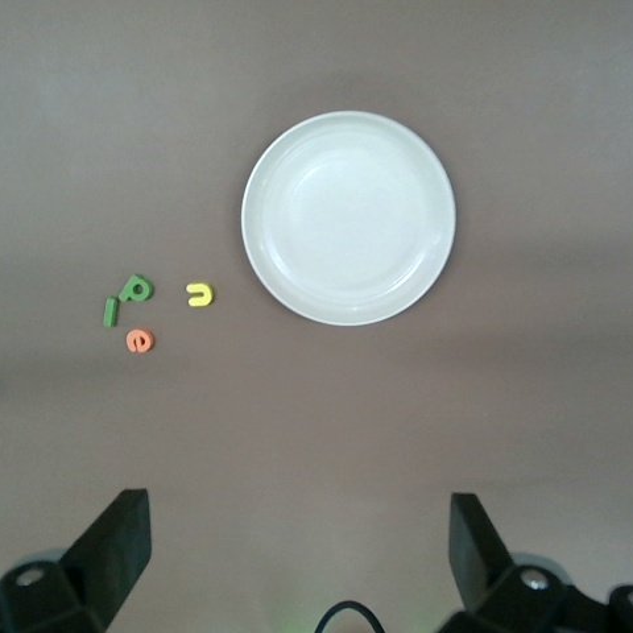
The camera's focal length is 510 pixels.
claw tip to the beige plate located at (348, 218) distance = 36.7cm.
